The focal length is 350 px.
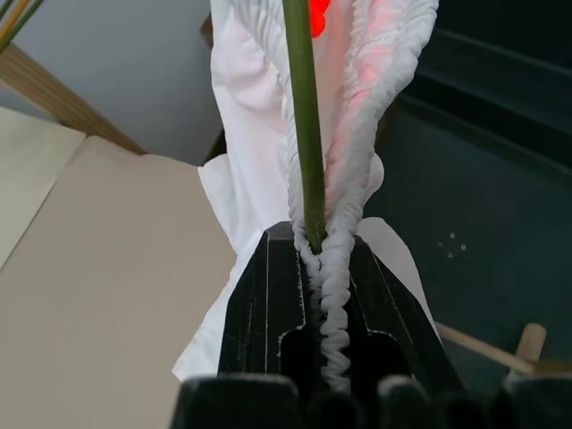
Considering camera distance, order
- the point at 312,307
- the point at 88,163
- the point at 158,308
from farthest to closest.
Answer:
the point at 88,163 > the point at 158,308 > the point at 312,307

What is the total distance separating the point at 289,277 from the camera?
63 mm

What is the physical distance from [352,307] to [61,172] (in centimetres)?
53.0

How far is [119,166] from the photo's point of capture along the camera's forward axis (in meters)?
0.45

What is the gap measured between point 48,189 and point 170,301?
27.2 centimetres

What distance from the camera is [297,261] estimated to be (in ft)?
0.22

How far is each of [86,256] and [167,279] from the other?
121 millimetres

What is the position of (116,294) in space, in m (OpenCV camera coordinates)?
(-0.174, 0.090, 0.369)

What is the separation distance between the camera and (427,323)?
0.06 m

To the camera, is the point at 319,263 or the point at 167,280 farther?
the point at 167,280

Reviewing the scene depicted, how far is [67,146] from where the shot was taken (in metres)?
0.50

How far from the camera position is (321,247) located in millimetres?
68

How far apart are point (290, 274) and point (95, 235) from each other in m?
0.41

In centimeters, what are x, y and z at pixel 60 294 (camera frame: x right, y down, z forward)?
(-24.9, 9.6, 39.2)

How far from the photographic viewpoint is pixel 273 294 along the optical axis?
0.200ft

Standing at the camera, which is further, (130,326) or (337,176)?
(130,326)

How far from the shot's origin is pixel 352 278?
6.4 centimetres

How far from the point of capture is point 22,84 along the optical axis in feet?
1.47

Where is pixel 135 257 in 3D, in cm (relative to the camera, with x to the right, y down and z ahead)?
(-15.9, 5.3, 38.2)

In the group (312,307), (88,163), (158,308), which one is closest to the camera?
(312,307)

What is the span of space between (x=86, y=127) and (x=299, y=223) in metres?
0.56

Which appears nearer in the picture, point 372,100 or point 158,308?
point 372,100
